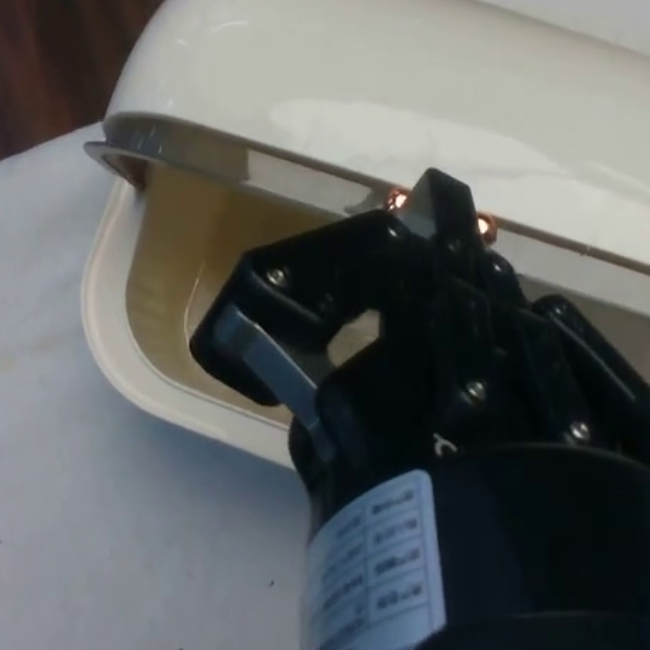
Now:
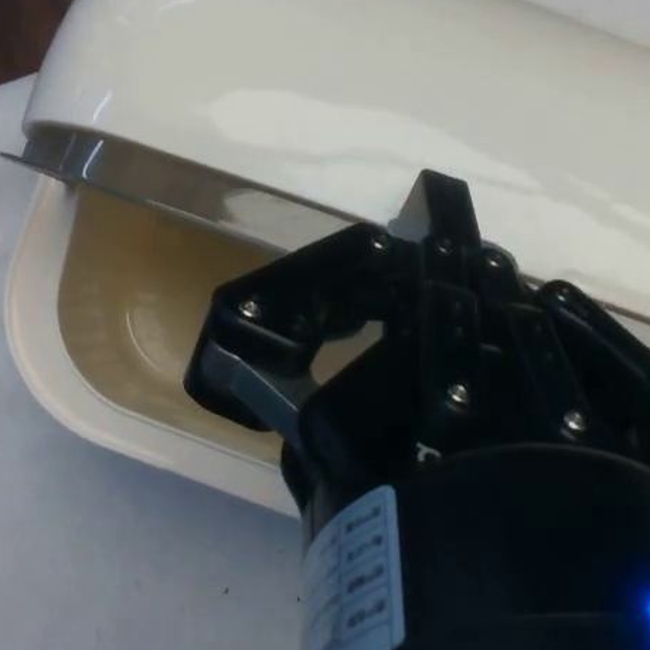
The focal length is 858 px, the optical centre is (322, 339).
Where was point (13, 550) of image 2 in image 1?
[79, 541]
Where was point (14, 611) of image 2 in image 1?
[79, 598]
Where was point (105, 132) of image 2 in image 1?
[178, 118]
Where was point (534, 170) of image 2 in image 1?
[528, 145]
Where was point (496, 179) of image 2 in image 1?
[496, 153]
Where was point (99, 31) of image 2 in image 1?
[168, 43]
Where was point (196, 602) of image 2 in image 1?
[244, 591]
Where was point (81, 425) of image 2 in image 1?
[145, 400]
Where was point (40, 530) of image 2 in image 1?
[104, 522]
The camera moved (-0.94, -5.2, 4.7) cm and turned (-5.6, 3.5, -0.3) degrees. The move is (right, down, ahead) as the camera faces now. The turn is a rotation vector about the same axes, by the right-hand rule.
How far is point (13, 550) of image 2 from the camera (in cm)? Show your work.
In image 1: (79, 541)
Lens distortion: small
Corrected for the turn = (79, 541) rotated by (5.6, -3.5, 0.3) degrees = (25, 456)
Disparity in y = 456 - 550 = -94 px
Pixels from centre = 456 - 339 = 117 px
Depth = (focal length × move down - pixels from centre × move ahead) / disparity = (858 × (-5.2) - 117 × 4.7) / (-94) = (-4461.6 - 549.9) / (-94) = -5011.5 / (-94) = 53.3 cm
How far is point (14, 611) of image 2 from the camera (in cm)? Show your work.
In image 1: (79, 598)
Lens distortion: small
Corrected for the turn = (79, 598) rotated by (5.6, -3.5, 0.3) degrees = (27, 511)
Disparity in y = 511 - 611 = -100 px
Pixels from centre = 511 - 339 = 172 px
Depth = (focal length × move down - pixels from centre × move ahead) / disparity = (858 × (-5.2) - 172 × 4.7) / (-100) = (-4461.6 - 808.4) / (-100) = -5270 / (-100) = 52.7 cm
